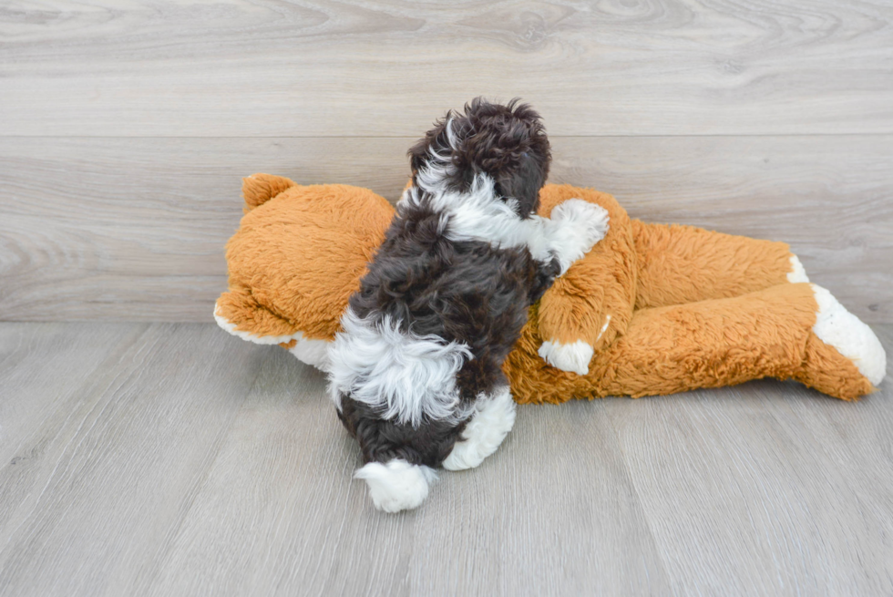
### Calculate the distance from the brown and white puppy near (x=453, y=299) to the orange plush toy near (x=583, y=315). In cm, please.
about 14.2 cm

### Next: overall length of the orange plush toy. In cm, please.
about 61.3 cm

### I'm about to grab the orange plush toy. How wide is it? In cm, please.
about 19.7 cm

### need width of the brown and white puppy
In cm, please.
about 12.9 cm

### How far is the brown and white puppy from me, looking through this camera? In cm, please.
about 55.3 cm

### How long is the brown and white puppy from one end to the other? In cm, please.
about 33.7 cm

